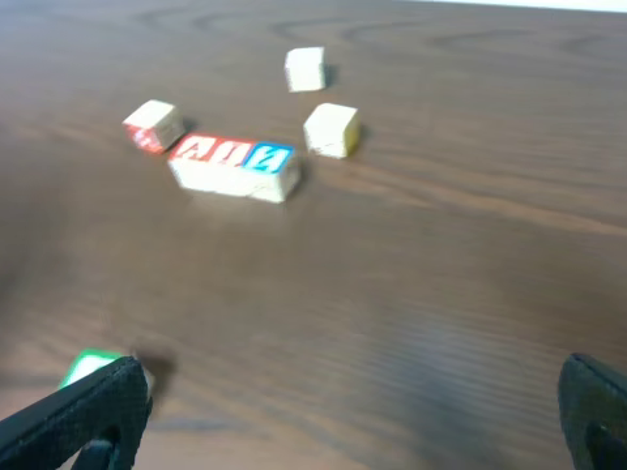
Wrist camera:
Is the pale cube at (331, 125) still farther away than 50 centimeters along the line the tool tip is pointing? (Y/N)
N
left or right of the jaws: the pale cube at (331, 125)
Left
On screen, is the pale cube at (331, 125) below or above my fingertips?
Above
